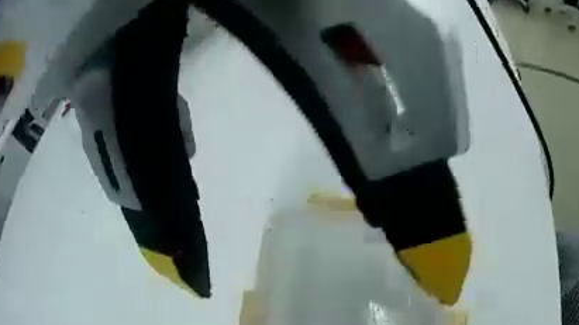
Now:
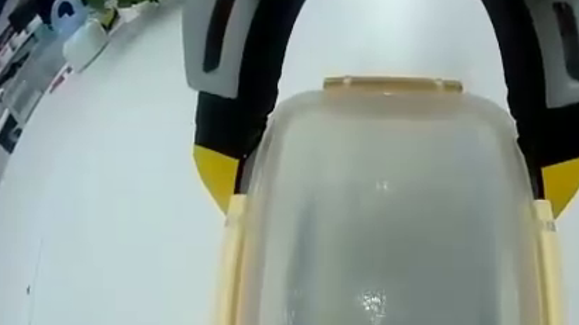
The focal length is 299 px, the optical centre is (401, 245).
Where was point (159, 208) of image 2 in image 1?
[172, 322]
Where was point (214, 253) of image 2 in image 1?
out of view
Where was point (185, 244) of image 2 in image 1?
out of view
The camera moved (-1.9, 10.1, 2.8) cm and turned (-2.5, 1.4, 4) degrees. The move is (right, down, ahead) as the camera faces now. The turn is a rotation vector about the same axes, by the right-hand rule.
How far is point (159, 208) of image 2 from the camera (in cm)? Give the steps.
Same point in image 1: (172, 322)
Lens distortion: too large to triangulate
Depth by eye ≈ 17.0 cm
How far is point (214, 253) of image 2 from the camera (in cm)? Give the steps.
Same point in image 1: out of view, so can't triangulate
Depth by eye ≈ 16.3 cm
